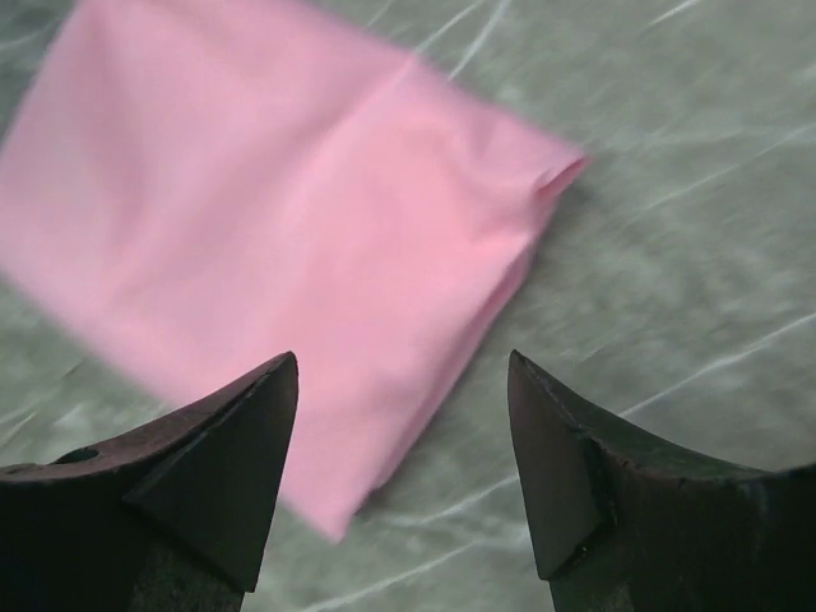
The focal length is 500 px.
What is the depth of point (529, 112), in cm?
23.4
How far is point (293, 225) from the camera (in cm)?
24.1
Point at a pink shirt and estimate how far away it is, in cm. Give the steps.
Location: (281, 242)
Edge pixels: (39, 73), (471, 355)
Size in the image = √((471 - 39)² + (355 - 73)²) = 516 px
Real size ≈ 25.6 cm
Distance = focal length × real size / size in the image = 500 × 25.6 / 516 = 24.8 cm
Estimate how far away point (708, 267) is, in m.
0.224
